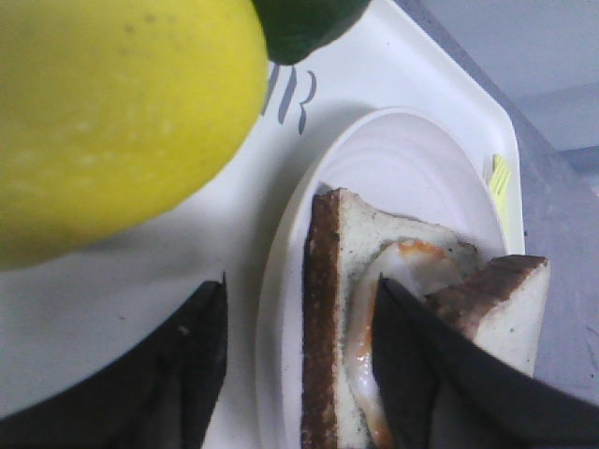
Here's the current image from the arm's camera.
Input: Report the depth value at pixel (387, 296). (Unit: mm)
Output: Its depth is about 106 millimetres.
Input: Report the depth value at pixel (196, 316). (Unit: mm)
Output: Its depth is about 95 millimetres.
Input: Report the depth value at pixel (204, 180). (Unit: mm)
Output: Its depth is about 96 millimetres.
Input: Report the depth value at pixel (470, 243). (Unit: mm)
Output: Its depth is about 260 millimetres.
